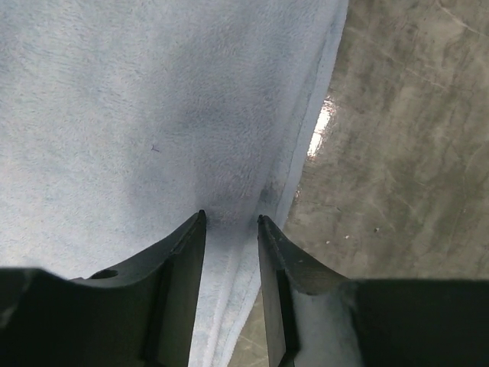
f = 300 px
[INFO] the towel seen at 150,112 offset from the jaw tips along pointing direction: 28 mm.
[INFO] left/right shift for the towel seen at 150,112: 36 mm left.
